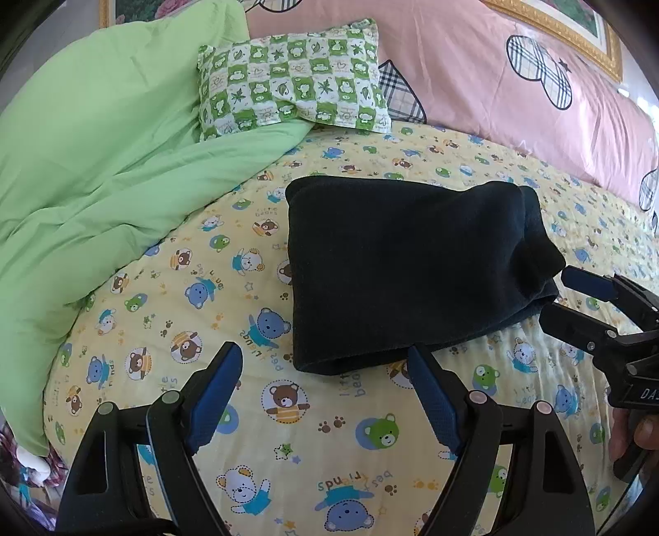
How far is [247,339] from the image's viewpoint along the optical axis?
19.1 centimetres

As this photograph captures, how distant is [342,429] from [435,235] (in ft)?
0.497

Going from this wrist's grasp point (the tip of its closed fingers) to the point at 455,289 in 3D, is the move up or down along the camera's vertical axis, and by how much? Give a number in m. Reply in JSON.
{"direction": "up", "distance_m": 0.025}

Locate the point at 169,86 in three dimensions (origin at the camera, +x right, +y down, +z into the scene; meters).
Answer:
(-0.280, -0.341, 0.296)

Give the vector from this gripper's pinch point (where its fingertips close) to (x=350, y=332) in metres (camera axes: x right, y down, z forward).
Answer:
(0.016, -0.002, 0.015)

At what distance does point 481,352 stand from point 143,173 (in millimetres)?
425

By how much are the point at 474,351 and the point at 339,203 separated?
162mm

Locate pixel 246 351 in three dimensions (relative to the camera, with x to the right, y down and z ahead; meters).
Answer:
(-0.060, 0.058, 0.183)

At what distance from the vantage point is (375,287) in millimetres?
162

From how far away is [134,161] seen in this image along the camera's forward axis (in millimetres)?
331

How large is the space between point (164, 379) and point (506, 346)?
289 millimetres

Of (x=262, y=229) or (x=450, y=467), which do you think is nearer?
(x=450, y=467)

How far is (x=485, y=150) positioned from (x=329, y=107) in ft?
1.041

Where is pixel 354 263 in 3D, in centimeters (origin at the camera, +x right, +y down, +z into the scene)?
(2.0, -0.8, 16.9)

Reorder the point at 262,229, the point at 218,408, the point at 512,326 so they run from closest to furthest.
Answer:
the point at 218,408, the point at 512,326, the point at 262,229

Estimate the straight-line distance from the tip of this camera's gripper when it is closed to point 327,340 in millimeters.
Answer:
14

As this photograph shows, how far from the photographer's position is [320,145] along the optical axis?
1.361 ft

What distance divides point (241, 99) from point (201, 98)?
0.101m

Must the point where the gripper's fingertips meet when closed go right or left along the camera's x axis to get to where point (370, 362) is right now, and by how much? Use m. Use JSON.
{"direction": "right", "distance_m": 0.033}

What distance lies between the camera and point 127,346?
0.177m

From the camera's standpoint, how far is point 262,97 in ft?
1.109

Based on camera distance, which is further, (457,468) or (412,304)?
(412,304)

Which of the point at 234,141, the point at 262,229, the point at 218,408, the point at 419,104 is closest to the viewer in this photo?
the point at 218,408

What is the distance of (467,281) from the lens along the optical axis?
0.164m

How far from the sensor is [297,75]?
33.5 cm

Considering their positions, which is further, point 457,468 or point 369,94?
point 369,94

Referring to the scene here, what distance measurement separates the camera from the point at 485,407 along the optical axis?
61 mm
